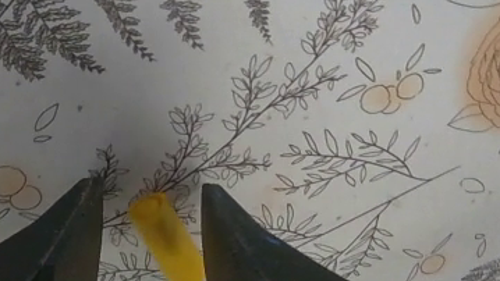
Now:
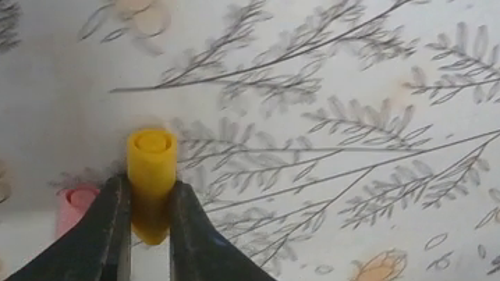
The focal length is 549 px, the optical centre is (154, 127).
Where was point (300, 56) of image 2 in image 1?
[167, 191]
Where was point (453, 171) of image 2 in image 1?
[357, 244]
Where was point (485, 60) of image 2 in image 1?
[342, 153]
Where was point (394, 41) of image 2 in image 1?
[248, 160]
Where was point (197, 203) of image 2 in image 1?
on the gripper
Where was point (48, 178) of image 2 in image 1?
out of view
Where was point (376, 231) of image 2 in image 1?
out of view
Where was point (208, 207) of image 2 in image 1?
out of view
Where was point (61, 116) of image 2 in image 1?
out of view
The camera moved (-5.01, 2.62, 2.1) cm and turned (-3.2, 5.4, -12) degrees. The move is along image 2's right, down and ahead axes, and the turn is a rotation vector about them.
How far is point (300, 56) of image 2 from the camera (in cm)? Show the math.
Match in image 1: (167, 191)
Lens distortion: small
Corrected for the turn = (167, 191) rotated by (3.2, -5.4, 12) degrees = (105, 156)
Parallax in x = 105 − 300 = -195 px
Pixels from centre = 105 − 154 = -49 px
Depth = (focal length × move right − pixels from centre × move ahead) ÷ parallax = (549 × (-5.01) − (-49) × 2.1) ÷ (-195) = (-2750.49 − (-102.9)) ÷ (-195) = -2647.59 ÷ (-195) = 13.6 cm
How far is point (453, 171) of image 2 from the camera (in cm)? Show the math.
Match in image 1: (357, 244)
Lens distortion: small
Corrected for the turn = (357, 244) rotated by (3.2, -5.4, 12) degrees = (274, 242)
Parallax in x = 274 − 453 = -179 px
Pixels from centre = 274 − 154 = 120 px
Depth = (focal length × move right − pixels from centre × move ahead) ÷ parallax = (549 × (-5.01) − 120 × 2.1) ÷ (-179) = (-2750.49 − 252) ÷ (-179) = -3002.49 ÷ (-179) = 16.8 cm
